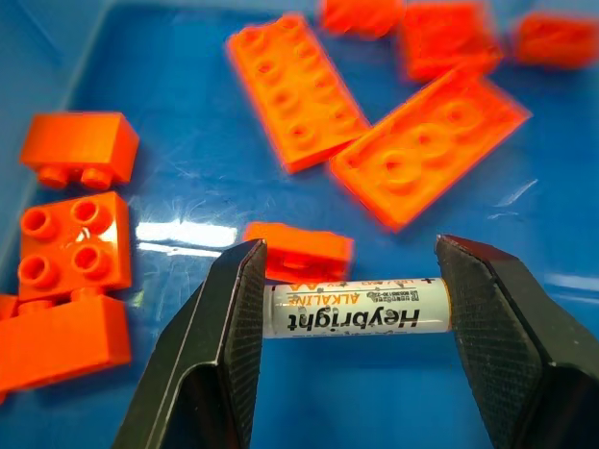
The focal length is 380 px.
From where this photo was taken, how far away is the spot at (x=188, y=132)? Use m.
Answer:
about 0.146 metres
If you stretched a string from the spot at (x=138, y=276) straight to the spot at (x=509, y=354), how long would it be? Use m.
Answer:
about 0.107 metres
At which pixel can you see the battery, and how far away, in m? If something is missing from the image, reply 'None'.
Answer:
(x=355, y=307), 0.098 metres
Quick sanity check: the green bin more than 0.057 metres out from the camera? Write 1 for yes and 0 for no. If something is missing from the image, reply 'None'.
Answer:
None
